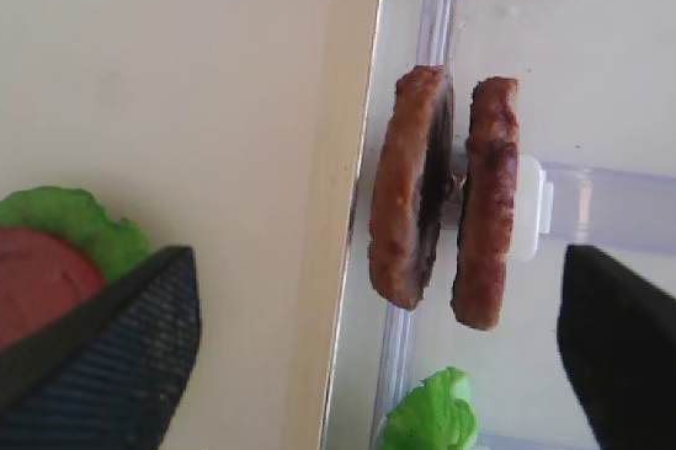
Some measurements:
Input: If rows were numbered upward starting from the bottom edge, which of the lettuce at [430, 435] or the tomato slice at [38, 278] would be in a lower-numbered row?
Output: the lettuce
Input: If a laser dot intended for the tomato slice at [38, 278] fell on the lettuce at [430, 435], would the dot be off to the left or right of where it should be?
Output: right
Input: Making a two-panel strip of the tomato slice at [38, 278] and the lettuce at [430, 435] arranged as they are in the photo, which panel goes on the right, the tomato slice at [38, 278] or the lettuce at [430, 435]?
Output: the lettuce
